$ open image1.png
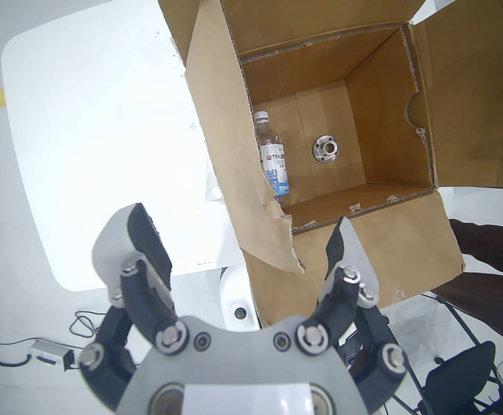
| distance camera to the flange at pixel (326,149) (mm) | 389 |
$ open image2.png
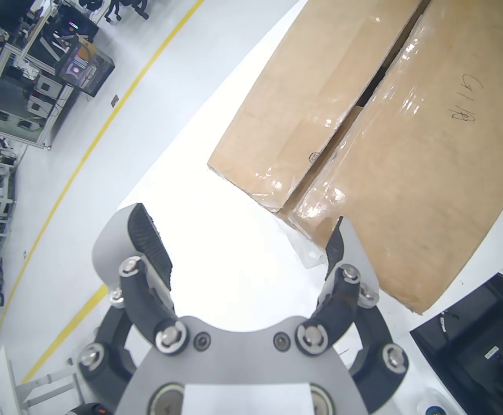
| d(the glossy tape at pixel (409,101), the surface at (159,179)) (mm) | 516 |
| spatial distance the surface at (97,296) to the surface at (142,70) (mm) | 2143 |
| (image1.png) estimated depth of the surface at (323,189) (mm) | 407 |
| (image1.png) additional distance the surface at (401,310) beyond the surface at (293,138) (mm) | 776 |
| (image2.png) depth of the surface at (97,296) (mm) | 1535 |
